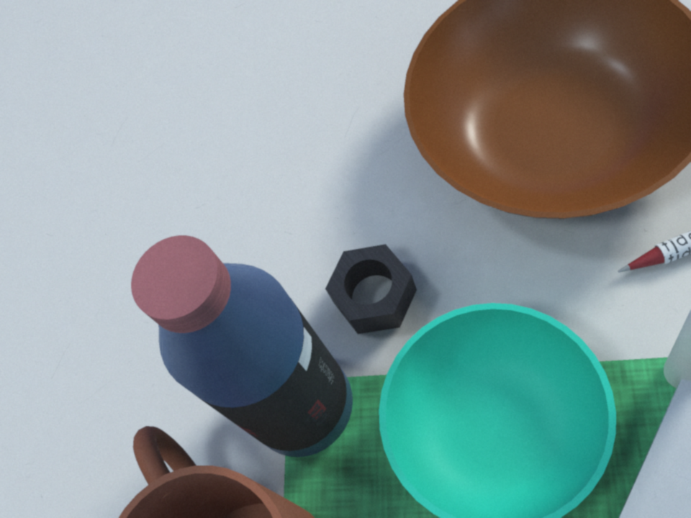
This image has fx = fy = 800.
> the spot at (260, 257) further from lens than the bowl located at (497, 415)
Yes
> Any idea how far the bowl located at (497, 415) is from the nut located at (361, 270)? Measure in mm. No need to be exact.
101 mm
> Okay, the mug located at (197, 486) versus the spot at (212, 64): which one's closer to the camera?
The mug located at (197, 486)
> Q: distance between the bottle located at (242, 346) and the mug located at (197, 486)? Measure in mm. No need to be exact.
84 mm
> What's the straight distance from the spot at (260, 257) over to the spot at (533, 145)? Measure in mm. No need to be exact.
161 mm
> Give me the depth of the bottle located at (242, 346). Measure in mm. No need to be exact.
280 mm
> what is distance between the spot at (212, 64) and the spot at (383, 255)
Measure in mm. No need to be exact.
193 mm
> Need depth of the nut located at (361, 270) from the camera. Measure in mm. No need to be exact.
415 mm
